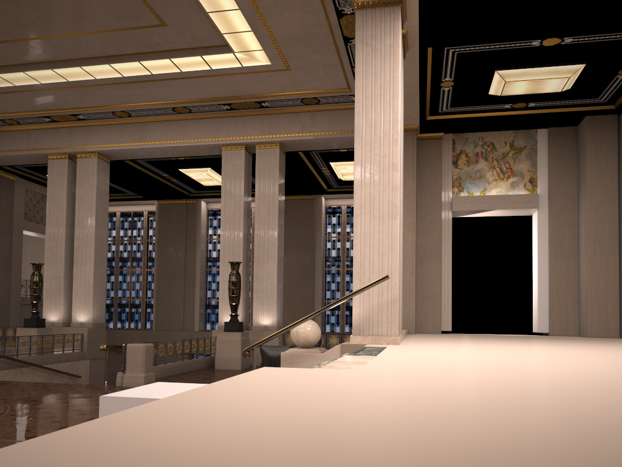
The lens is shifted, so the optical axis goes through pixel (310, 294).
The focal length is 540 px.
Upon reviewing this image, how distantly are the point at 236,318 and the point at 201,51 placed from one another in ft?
21.1

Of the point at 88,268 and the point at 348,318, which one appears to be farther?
the point at 348,318

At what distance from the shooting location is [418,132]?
14.3 m

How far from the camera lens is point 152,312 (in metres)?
23.9

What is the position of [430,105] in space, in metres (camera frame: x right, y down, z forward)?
(2.89, -4.57, 12.91)

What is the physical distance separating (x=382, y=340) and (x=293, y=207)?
581 inches

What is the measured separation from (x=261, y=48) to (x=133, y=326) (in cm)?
1552

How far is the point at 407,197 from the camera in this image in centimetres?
1381

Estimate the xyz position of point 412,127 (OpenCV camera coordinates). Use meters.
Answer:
(2.63, -4.33, 13.85)

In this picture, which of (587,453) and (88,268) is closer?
(587,453)

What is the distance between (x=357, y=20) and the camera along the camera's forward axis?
8394 millimetres

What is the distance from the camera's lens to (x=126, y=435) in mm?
1776

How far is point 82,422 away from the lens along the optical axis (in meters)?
6.77

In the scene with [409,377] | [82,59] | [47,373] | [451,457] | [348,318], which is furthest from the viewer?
[348,318]

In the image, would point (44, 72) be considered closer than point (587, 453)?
No

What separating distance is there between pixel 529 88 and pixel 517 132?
2756 mm

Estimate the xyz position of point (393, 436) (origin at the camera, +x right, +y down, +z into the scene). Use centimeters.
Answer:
(28, 48, 181)

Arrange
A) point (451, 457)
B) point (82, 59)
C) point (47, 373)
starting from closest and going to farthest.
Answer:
point (451, 457) → point (82, 59) → point (47, 373)

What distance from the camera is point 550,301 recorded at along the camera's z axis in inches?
538

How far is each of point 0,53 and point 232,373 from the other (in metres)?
9.28

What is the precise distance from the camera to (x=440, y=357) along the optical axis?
561 cm

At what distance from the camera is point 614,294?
1274cm

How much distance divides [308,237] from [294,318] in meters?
3.35
